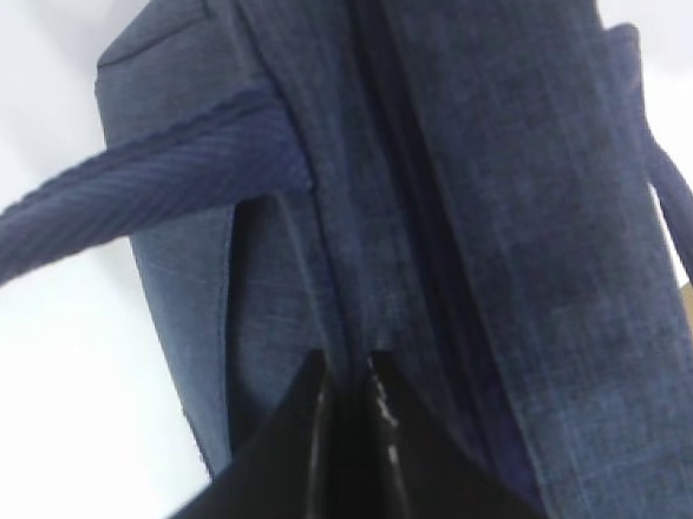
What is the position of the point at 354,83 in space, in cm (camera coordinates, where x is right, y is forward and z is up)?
(0.2, 10.8, 3.3)

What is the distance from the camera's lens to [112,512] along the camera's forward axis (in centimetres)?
29.5

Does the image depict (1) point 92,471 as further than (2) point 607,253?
Yes

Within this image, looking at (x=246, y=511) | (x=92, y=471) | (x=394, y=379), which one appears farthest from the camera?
(x=92, y=471)

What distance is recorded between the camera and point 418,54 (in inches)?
4.12

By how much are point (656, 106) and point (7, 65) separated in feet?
1.204

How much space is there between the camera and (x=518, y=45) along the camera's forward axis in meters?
0.102

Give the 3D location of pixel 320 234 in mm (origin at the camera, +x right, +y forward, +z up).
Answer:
(-5, 110, 5)

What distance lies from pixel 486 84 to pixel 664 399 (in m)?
0.064

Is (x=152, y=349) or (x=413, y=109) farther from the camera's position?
(x=152, y=349)

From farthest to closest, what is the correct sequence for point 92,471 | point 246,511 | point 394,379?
point 92,471, point 394,379, point 246,511

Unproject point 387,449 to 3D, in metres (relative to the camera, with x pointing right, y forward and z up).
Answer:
(0.006, 0.082, -0.026)

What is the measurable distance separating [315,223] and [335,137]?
17 mm

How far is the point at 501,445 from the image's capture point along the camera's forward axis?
10.7 cm

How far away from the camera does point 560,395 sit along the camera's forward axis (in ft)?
0.345

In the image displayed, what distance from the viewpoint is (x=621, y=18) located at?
0.354 metres

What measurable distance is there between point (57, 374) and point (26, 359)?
0.050ft

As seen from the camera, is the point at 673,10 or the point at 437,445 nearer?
the point at 437,445

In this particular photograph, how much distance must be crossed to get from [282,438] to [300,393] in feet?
0.045

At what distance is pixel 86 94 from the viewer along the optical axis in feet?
0.883

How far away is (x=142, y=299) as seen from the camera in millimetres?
288

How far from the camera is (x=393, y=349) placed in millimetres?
109
